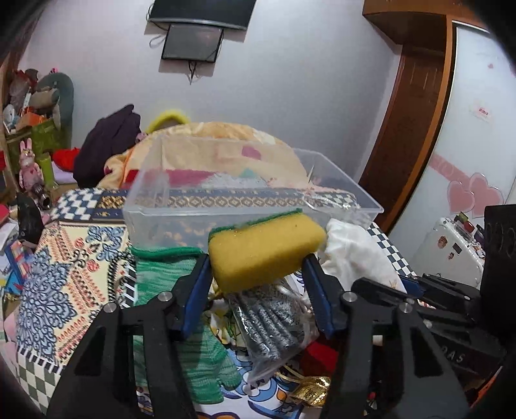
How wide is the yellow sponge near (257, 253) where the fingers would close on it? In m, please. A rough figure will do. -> about 0.04 m
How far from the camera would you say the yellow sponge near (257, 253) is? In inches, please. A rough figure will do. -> about 4 in
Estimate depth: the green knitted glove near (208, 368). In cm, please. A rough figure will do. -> about 9 cm
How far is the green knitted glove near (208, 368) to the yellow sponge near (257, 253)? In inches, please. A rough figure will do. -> about 3 in
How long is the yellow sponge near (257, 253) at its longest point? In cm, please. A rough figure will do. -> about 7 cm
